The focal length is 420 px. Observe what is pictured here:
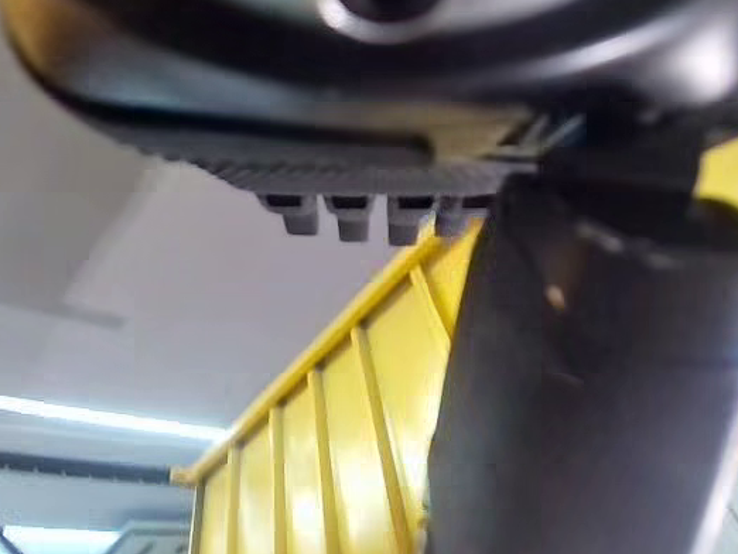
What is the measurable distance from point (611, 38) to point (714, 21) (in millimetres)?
11

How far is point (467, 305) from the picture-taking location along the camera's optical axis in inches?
2.44

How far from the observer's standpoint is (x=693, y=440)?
4.2 centimetres

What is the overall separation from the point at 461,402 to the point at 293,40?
2.08 inches

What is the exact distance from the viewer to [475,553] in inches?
2.36

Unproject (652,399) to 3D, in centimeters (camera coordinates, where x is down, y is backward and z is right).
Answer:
(1.3, -4.3, 3.0)

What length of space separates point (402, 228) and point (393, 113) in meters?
0.070

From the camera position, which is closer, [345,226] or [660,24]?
[660,24]

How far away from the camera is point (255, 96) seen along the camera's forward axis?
0.165 feet

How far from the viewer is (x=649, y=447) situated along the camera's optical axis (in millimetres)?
44

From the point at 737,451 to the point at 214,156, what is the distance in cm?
7.4

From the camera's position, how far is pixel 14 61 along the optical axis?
77.0 centimetres

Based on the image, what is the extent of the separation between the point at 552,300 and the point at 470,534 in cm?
3.8

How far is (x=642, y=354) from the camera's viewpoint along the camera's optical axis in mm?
43

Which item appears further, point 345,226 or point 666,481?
point 345,226

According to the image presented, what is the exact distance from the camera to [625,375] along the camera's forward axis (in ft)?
0.146

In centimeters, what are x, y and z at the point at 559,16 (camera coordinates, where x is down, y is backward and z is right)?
(-2.7, -4.4, 2.0)

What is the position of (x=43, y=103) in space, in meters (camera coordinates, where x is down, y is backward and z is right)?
(-0.330, -0.824, -0.622)

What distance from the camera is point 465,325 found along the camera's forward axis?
0.062m

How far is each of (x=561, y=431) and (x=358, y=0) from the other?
53 millimetres
